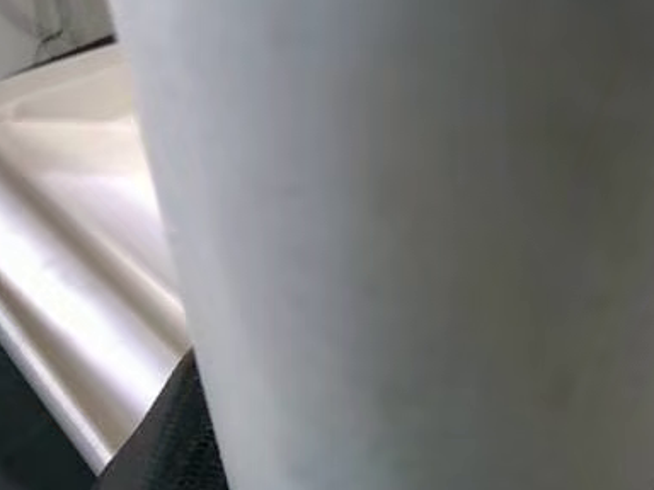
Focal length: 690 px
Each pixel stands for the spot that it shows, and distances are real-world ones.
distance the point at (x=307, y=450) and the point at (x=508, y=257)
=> 0.022 m
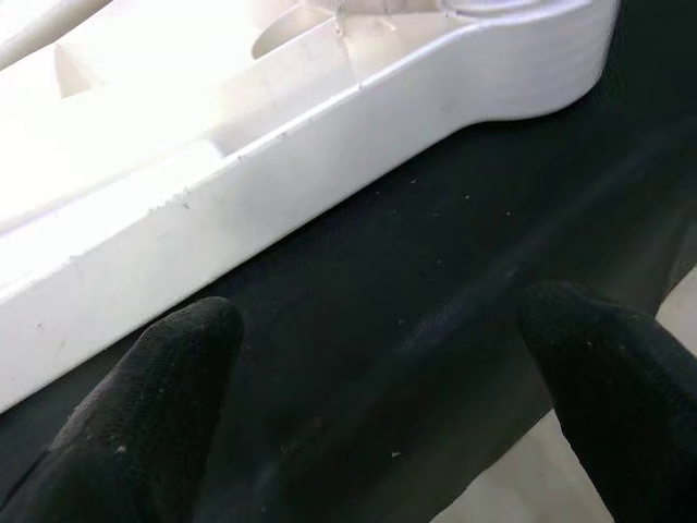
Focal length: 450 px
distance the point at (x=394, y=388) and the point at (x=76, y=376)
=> 0.118 m
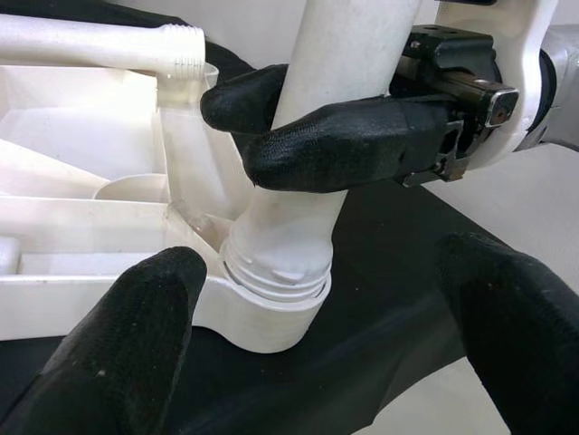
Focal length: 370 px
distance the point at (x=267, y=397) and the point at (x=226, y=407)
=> 0.024 m
